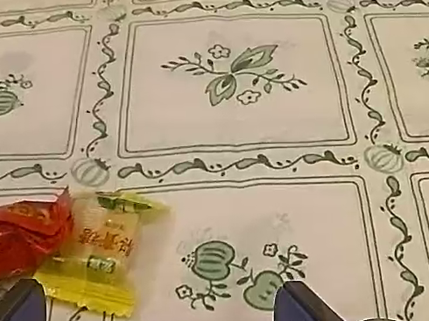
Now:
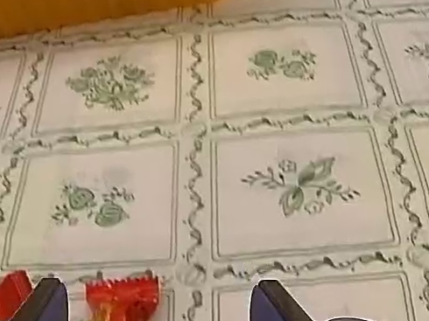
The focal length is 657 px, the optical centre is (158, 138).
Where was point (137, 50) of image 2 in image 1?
out of view
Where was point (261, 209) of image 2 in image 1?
[183, 98]
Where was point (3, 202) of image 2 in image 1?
out of view
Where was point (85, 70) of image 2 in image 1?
out of view
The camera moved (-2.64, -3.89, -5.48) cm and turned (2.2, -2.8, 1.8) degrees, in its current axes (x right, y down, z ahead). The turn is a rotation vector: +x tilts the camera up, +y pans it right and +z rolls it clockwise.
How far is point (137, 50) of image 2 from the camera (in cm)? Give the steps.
Same point in image 1: out of view, so can't triangulate
Depth ≈ 39.3 cm
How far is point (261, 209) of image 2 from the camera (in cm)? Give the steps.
Same point in image 1: (183, 98)
Lens distortion: small
Corrected for the turn = (183, 98) rotated by (-2.2, 2.8, -1.8) degrees = (214, 122)
Shift in y = 122 − 209 = -87 px
Pixels from centre = 122 − 138 = -16 px
Depth = (focal length × move down − pixels from centre × move ahead) / shift = (657 × (-3.89) − (-16) × (-5.48)) / (-87) = (-2555.73 − 87.68) / (-87) = -2643.41 / (-87) = 30.4 cm
